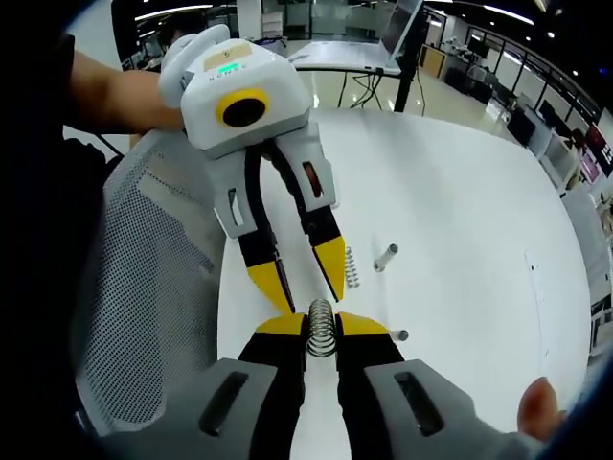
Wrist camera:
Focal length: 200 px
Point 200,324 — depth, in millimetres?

It's roughly 234 millimetres from the lens.

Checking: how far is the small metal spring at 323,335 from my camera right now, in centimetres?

10.6 centimetres.

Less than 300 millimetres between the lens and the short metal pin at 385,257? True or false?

True

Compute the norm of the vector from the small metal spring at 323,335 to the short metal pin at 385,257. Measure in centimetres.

Best guess: 13.5 centimetres.

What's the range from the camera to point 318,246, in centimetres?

It's 13.4 centimetres away.

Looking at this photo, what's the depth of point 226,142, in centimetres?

Depth: 10.8 centimetres.

